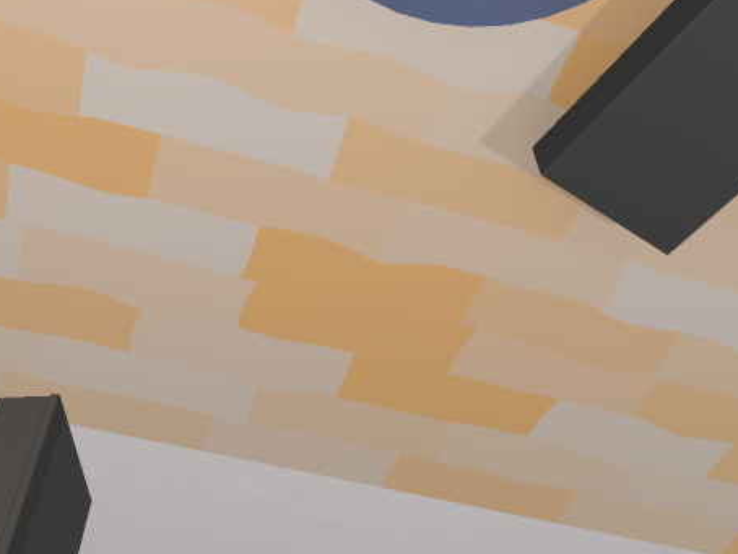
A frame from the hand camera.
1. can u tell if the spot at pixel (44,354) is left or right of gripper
left
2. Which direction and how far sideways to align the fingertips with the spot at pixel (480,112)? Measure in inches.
right 1.9
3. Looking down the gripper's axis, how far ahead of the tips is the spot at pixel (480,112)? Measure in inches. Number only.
9.8
